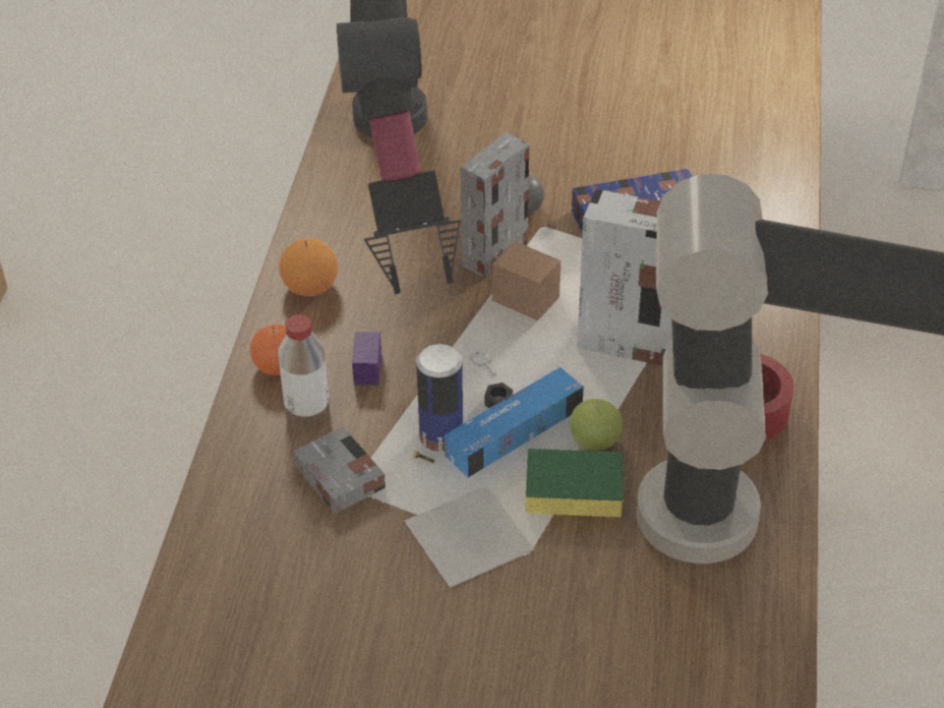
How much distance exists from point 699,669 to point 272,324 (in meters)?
0.73

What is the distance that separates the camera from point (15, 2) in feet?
14.24

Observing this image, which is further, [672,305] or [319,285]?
[319,285]

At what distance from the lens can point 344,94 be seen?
8.289 ft

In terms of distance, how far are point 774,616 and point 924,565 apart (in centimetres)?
127.7

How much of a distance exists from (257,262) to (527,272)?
1.57 meters

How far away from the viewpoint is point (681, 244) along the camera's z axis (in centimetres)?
160.0

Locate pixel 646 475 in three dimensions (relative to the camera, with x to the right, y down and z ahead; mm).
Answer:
(200, 139, 1939)

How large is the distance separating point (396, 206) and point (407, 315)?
18.7cm

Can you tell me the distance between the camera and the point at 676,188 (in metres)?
1.67

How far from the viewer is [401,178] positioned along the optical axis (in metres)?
2.04

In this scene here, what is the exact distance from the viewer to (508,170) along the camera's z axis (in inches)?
84.78

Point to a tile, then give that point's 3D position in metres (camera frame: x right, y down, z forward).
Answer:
(468,536), at (-0.004, 0.207, 1.914)

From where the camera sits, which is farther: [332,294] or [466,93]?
[466,93]

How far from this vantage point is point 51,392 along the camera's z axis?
3.34 metres

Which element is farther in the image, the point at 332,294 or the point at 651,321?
the point at 332,294

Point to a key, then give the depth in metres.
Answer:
(482, 359), 2.117 metres

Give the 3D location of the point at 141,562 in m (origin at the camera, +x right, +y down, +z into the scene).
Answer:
(-0.593, 0.375, 3.030)

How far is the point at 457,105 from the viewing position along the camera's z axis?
8.219 ft
